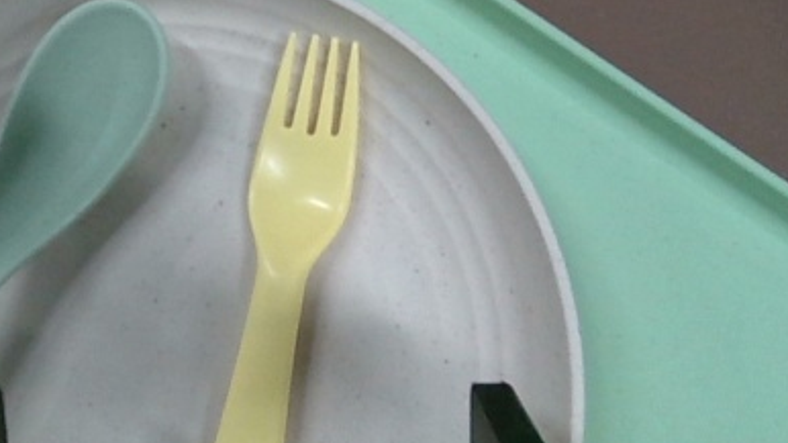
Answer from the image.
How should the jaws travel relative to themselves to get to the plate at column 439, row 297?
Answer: To get to the plate at column 439, row 297: 49 millimeters to the right, 9 millimeters up and 39 millimeters forward.
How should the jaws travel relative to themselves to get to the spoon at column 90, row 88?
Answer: To get to the spoon at column 90, row 88: 39 millimeters to the left, 63 millimeters up and 40 millimeters forward.
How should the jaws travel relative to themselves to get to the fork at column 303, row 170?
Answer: To get to the fork at column 303, row 170: 14 millimeters to the right, 42 millimeters up and 41 millimeters forward.
